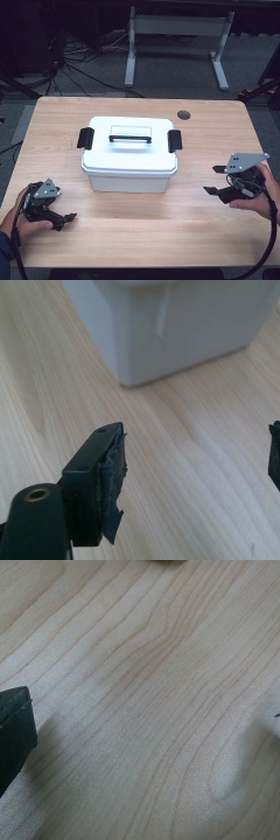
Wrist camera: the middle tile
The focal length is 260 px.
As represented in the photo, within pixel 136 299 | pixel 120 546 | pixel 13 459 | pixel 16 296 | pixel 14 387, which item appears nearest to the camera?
pixel 136 299

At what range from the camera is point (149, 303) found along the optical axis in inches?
6.58

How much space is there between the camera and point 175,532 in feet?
0.63

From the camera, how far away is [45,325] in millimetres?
277

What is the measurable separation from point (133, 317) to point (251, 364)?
156mm

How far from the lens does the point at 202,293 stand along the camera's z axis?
179mm

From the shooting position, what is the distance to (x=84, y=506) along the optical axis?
7.1 cm

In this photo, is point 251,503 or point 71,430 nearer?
point 251,503

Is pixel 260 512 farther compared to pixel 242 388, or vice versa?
pixel 242 388

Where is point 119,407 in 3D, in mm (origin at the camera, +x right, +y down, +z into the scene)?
(-17, -11, 237)

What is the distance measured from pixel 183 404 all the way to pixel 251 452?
0.249ft

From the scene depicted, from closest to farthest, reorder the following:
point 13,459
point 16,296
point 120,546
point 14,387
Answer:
1. point 120,546
2. point 13,459
3. point 14,387
4. point 16,296

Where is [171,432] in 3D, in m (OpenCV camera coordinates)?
(0.028, 0.011, 0.229)

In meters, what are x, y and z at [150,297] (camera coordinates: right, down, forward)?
(0.007, -0.076, 0.163)

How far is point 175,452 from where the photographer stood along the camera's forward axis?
0.724 ft

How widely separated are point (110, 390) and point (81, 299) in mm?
87

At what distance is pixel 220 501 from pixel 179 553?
50mm

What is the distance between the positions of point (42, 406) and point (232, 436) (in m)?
0.17

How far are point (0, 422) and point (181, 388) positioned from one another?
0.16m

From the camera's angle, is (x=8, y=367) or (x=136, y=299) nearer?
(x=136, y=299)

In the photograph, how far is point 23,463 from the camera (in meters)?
0.21

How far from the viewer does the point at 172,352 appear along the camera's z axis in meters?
0.22

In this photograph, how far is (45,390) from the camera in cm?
24.2
